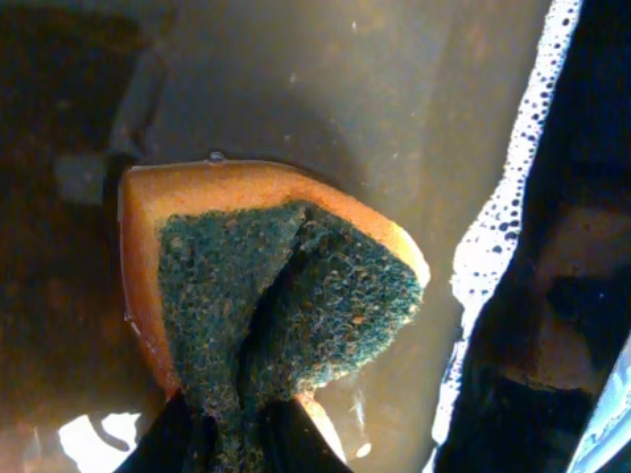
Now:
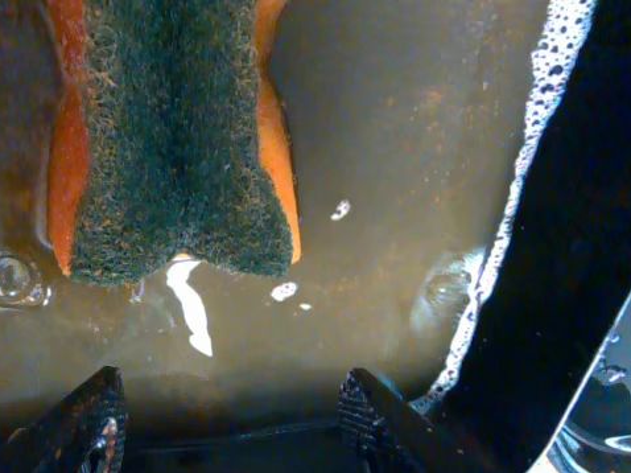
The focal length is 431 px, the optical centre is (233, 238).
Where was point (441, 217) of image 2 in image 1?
[400, 384]
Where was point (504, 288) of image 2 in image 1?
[455, 438]
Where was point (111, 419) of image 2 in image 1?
on the gripper
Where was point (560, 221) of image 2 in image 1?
[500, 386]
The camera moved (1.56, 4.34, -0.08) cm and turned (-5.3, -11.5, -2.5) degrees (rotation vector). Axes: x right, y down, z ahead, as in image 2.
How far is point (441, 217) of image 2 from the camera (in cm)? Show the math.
Same point in image 1: (400, 384)
Lens distortion: small
Without the rotation = (400, 384) rotated by (5.3, 11.5, 2.5) degrees = (496, 363)
Disparity in y = 363 - 217 = 146 px
Pixels from centre = 363 - 238 = 125 px
Depth = (focal length * move down - pixels from centre * move ahead) / disparity = (431 * 4.34 - 125 * (-0.08)) / 146 = (1870.54 - (-10)) / 146 = 1880.54 / 146 = 12.9 cm
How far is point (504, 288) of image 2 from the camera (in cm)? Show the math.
Same point in image 1: (455, 438)
Lens distortion: small
Without the rotation = (455, 438) rotated by (5.3, 11.5, 2.5) degrees = (556, 426)
Disparity in y = 426 - 288 = 138 px
Pixels from centre = 426 - 238 = 188 px
Depth = (focal length * move down - pixels from centre * move ahead) / disparity = (431 * 4.34 - 188 * (-0.08)) / 138 = (1870.54 - (-15.04)) / 138 = 1885.58 / 138 = 13.7 cm
